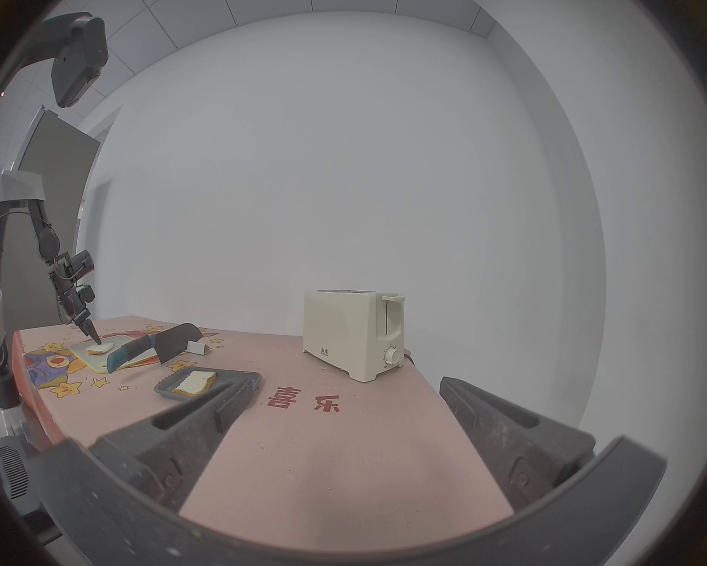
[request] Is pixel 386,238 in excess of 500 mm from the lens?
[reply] yes
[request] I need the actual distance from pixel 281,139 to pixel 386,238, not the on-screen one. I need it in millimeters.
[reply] approx. 583 mm
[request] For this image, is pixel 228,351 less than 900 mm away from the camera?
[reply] yes
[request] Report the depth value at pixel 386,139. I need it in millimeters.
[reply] approx. 691 mm
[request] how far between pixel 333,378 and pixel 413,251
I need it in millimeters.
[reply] approx. 501 mm
